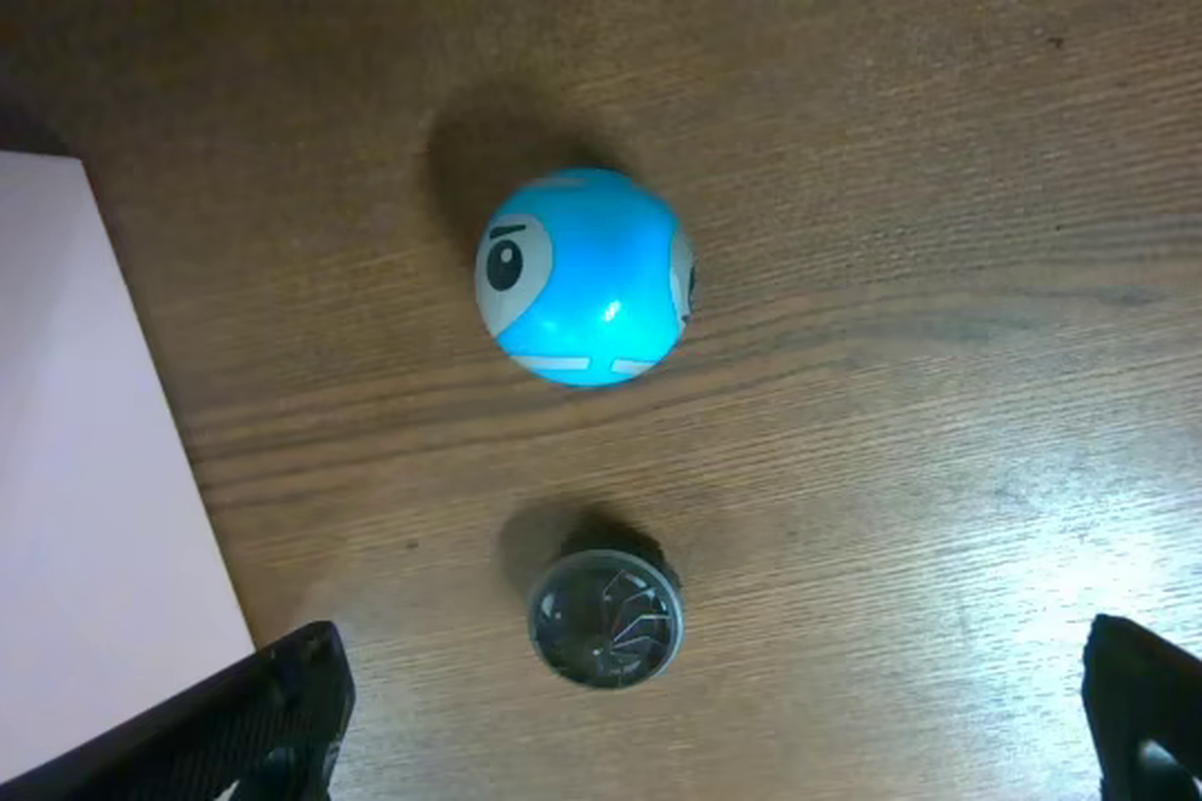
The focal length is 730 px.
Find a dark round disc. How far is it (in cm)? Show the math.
Pixel: (604, 619)
Endpoints: (530, 619), (682, 619)
Size in pixels = 682 − 530 = 152 px
True size ≈ 5.0 cm
Depth = focal length × true size ÷ size in pixels = 730 × 5.0 ÷ 152 = 24.0 cm
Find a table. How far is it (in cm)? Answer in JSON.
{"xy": [715, 713], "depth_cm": 27.5}
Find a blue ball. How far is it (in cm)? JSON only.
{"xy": [586, 277], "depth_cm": 17.8}
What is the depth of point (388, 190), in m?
0.230
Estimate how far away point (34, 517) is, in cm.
20.1
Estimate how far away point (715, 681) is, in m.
0.272
